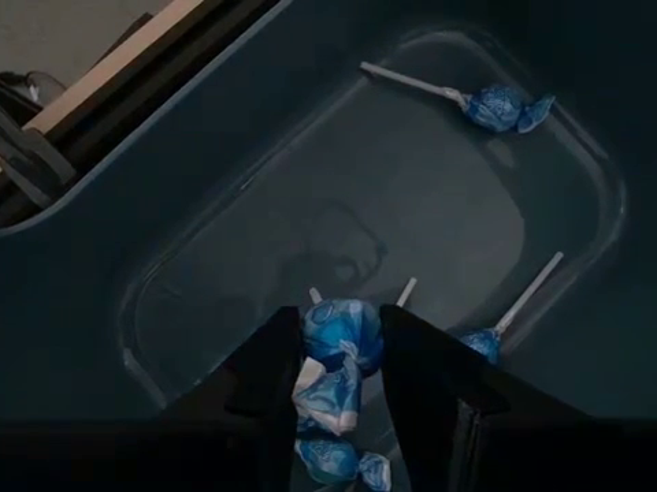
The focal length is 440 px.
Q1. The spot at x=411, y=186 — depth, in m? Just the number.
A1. 0.218

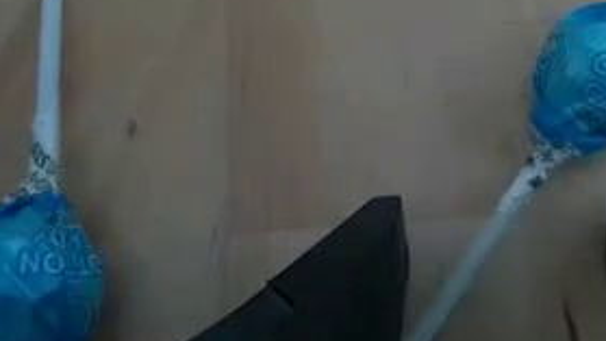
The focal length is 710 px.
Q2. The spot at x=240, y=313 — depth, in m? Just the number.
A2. 0.073

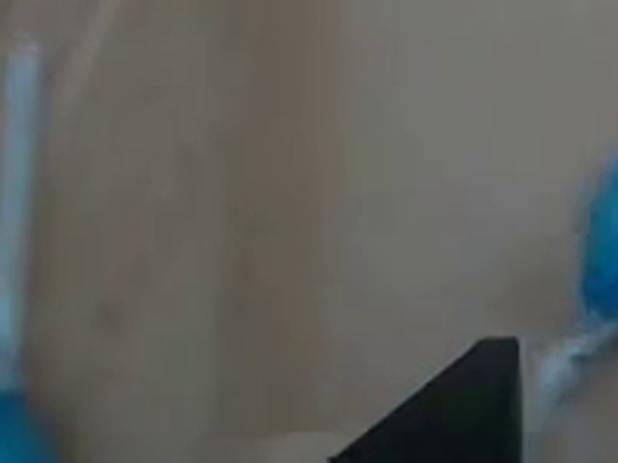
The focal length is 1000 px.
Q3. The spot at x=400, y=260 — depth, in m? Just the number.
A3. 0.134

